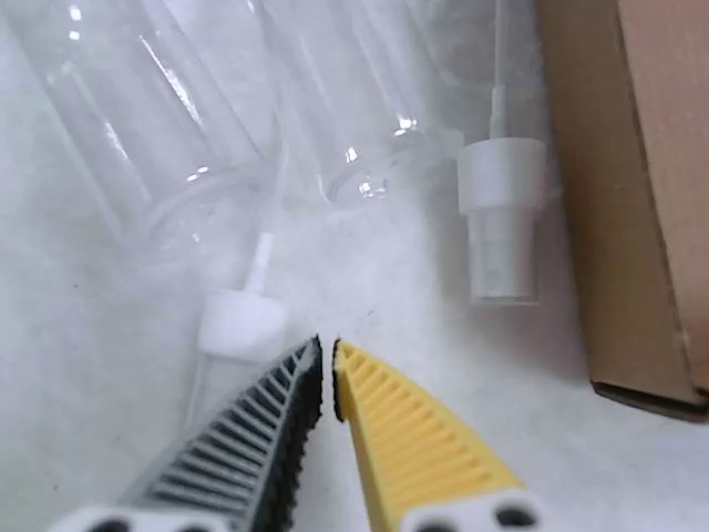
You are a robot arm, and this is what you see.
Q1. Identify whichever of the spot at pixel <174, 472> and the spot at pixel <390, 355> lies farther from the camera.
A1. spot at pixel <390, 355>

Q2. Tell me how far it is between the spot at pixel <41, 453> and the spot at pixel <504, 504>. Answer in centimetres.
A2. 16.5

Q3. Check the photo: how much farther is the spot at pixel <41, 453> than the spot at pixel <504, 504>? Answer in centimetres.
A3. 10.0

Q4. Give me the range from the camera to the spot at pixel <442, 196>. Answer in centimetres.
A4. 18.3

